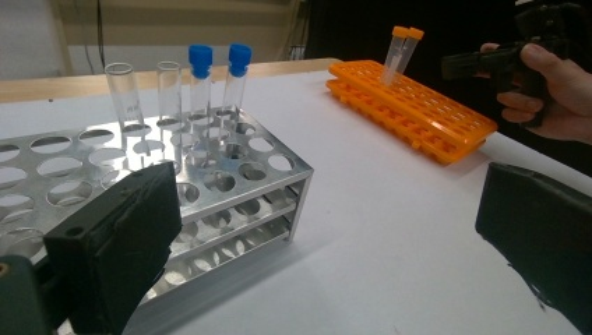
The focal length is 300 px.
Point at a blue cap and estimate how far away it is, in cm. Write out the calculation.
Pixel: (200, 52)
Edge pixels: (200, 45), (200, 78)
Size in the image = 78 - 45 = 33 px
Physical size: about 2.2 cm
Distance from the camera = focal length * physical size / size in the image = 300 * 2.2 / 33 = 20.0 cm
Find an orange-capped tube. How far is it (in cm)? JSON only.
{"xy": [400, 31], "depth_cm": 41.7}
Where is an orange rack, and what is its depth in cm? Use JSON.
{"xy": [443, 129], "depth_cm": 38.4}
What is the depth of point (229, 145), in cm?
21.0
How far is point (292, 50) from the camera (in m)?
1.914
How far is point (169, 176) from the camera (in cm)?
8.3
